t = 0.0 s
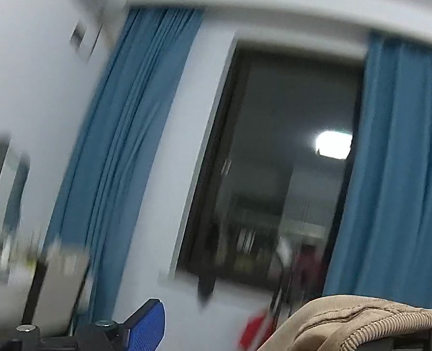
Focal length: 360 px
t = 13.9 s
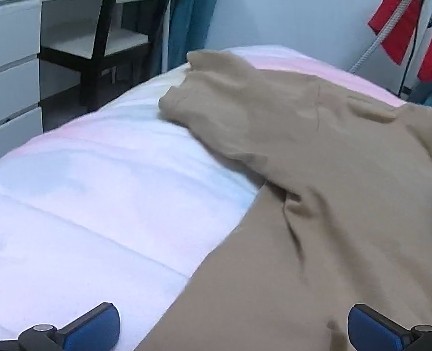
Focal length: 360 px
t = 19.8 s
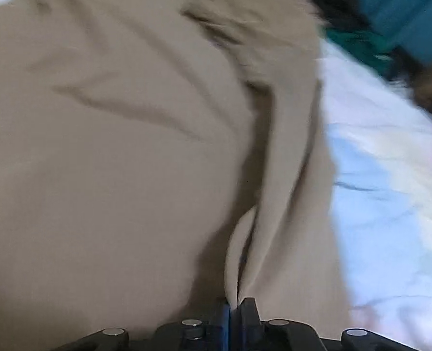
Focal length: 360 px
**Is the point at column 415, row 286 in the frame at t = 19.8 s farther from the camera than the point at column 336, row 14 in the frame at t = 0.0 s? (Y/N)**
N.

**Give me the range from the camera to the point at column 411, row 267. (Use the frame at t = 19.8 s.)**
0.34 m.

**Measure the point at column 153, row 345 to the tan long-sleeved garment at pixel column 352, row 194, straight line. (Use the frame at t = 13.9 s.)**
0.18 m.

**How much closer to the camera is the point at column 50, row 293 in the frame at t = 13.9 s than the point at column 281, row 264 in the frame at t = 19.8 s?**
0.03 m.

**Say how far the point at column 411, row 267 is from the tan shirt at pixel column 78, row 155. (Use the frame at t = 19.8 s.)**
0.35 m.

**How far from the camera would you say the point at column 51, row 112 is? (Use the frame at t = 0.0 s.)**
1.75 m.

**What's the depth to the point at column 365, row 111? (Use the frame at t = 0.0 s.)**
1.71 m.

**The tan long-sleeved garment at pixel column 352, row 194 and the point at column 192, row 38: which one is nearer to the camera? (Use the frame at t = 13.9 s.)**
The tan long-sleeved garment at pixel column 352, row 194.

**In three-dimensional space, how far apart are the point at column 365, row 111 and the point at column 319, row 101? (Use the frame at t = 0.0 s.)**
0.35 m.

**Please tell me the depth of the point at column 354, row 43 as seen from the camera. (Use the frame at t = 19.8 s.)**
1.22 m.

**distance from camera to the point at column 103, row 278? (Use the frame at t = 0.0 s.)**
1.83 m.

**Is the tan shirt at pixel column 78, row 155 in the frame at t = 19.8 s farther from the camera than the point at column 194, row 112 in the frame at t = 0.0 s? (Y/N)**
N.

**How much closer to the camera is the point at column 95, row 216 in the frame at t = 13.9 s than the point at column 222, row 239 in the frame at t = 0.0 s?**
1.75 m.

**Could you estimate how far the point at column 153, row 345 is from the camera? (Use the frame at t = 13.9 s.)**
0.14 m.

